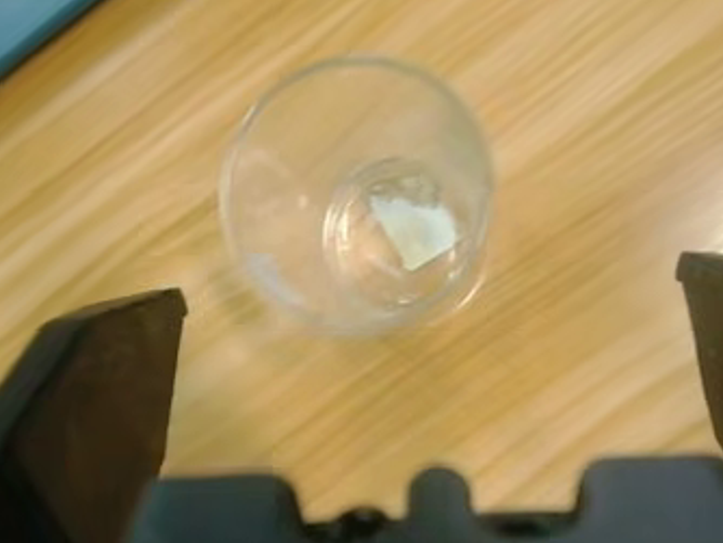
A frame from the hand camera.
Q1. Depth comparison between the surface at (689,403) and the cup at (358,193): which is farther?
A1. The cup at (358,193).

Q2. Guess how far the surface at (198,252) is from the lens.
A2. 26.9 cm.

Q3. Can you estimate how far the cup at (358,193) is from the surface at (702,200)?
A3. 12.8 cm.

